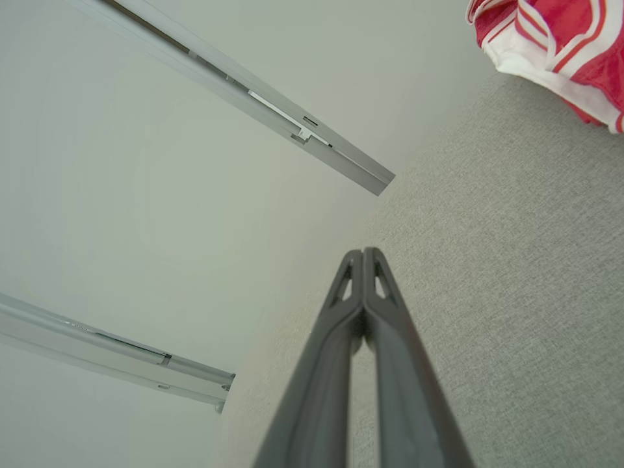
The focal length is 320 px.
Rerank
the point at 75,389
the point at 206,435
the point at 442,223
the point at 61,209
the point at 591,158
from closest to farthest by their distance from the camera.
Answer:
the point at 591,158 < the point at 442,223 < the point at 61,209 < the point at 75,389 < the point at 206,435

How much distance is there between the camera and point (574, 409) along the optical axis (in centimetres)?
13.7

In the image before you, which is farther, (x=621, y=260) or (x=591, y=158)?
(x=591, y=158)

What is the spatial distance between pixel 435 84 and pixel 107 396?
135.3 cm

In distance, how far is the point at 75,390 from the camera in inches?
42.45

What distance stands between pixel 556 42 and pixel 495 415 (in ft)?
0.741

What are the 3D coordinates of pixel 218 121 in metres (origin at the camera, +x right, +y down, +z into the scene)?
(-0.204, -0.250, 0.742)

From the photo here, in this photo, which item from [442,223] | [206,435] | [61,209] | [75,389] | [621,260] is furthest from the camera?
[206,435]

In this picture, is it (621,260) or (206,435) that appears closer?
(621,260)

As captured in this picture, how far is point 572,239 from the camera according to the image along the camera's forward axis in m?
0.170

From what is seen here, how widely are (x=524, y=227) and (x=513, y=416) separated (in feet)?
0.392

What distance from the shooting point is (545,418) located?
147 millimetres

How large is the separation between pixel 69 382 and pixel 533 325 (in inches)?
52.32

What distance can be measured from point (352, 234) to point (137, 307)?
946 millimetres

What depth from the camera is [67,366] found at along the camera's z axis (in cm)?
108.1

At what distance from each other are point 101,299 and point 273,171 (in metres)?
0.771

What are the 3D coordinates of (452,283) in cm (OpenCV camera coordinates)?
(10.9, 3.9, 24.0)

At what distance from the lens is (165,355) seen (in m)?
1.288

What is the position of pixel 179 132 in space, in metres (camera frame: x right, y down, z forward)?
(-0.297, -0.230, 0.768)

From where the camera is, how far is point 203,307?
1116mm

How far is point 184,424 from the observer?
4.034 ft

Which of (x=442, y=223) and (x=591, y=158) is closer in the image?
(x=591, y=158)

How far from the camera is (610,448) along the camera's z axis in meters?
0.119
